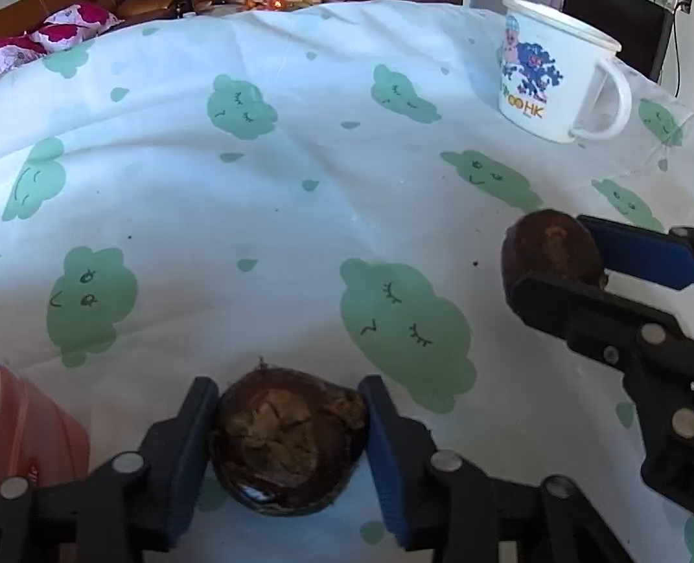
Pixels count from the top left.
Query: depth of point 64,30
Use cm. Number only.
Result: 157.3
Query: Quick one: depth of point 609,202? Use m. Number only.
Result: 0.222
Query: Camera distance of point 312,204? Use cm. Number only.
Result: 18.5
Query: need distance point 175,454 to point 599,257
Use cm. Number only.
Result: 14.1
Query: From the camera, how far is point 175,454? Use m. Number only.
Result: 0.075
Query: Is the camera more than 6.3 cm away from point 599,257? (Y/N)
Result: Y
